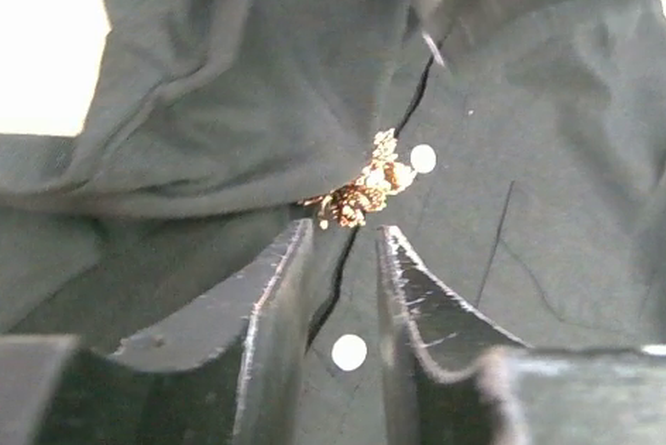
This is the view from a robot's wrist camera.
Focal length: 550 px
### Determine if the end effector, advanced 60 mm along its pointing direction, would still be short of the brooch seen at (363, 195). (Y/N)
N

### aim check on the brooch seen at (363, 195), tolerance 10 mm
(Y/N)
N

